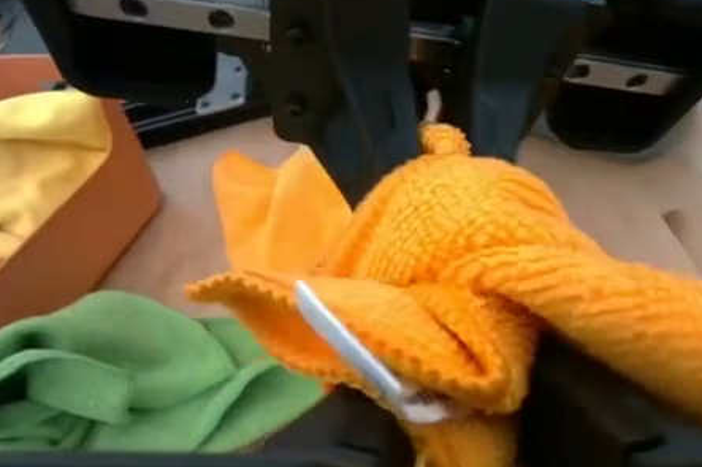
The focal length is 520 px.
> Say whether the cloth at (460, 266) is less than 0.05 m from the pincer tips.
Yes.
